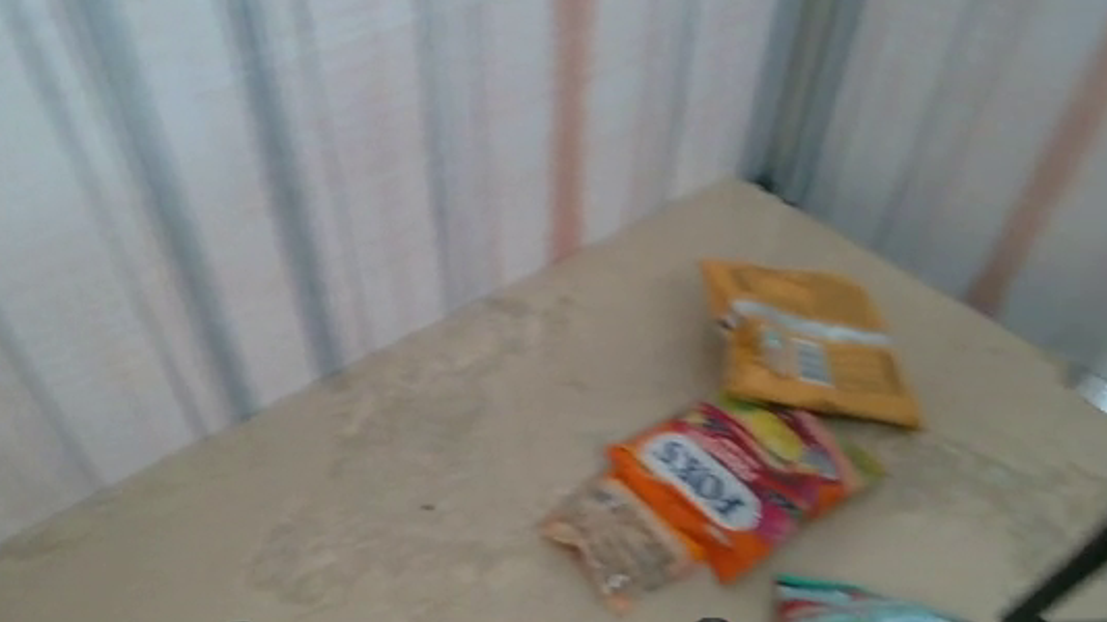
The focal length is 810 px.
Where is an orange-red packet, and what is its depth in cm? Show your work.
Pixel: (734, 473)
Endpoints: (701, 405), (791, 532)
Size in the image = sqrt((791 - 701)**2 + (532 - 405)**2) = 156 px
Physical size ~ 11.9 cm
Distance from the camera = focal length * physical size / size in the image = 810 * 11.9 / 156 = 61.8 cm
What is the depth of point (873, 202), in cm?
84.3
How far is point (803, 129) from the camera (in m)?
0.86
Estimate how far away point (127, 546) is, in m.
0.61
